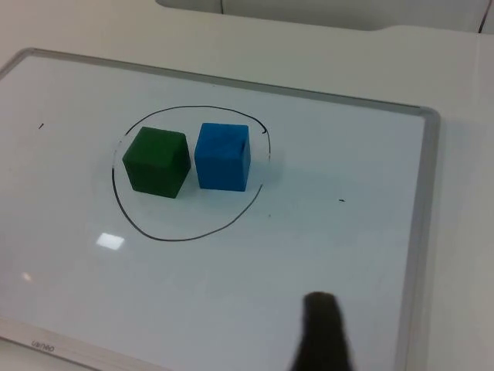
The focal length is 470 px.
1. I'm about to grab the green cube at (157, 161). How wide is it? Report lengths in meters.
Side to side, the width of the green cube at (157, 161) is about 0.072 metres.
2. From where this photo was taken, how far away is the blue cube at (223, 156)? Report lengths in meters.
The blue cube at (223, 156) sits 0.453 metres from the camera.
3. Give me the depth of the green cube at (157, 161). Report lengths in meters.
The green cube at (157, 161) sits 0.458 metres from the camera.
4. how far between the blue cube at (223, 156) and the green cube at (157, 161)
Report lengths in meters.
Straight-line distance, the blue cube at (223, 156) to the green cube at (157, 161): 0.064 metres.
